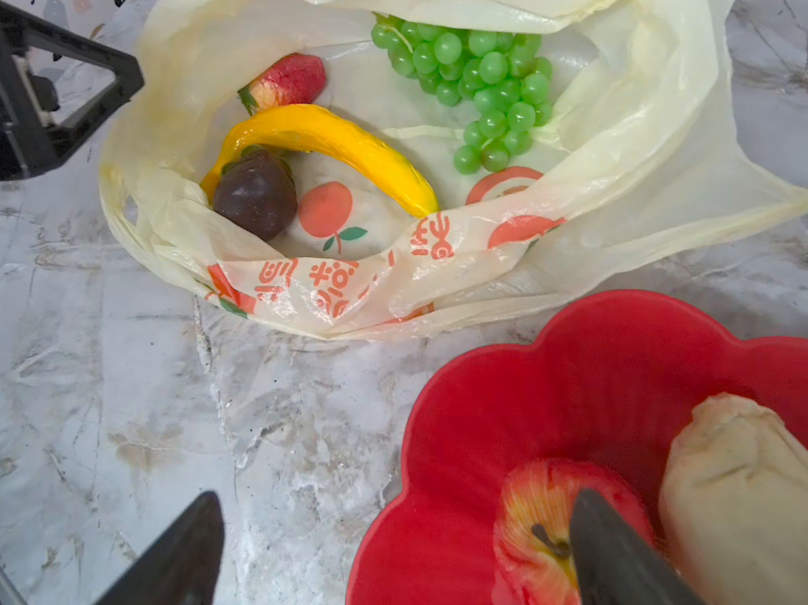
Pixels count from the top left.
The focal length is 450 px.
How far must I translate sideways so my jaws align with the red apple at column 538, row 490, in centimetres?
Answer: Right: 5.4 cm.
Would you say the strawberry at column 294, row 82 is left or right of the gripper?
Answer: Left.
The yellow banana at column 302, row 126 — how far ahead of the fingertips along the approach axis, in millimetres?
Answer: Around 278 mm.
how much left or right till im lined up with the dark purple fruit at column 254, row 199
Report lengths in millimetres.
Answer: Left: 99 mm.
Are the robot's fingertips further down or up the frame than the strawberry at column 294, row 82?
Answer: Down.
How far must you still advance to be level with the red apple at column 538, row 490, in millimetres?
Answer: Around 58 mm.
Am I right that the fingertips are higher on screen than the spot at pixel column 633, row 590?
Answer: Yes.
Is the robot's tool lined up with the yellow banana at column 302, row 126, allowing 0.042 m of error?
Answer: No.
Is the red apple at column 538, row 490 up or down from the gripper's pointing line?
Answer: Down.
